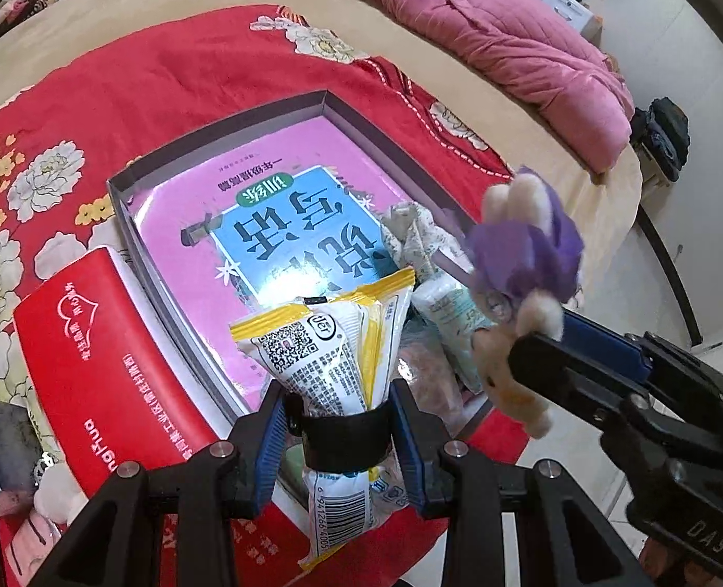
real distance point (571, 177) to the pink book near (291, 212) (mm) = 443
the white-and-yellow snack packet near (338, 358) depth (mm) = 96
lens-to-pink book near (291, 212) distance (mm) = 239
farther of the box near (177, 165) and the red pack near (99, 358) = box
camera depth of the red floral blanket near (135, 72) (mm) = 260
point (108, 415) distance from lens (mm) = 89
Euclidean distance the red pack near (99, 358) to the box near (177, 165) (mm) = 186
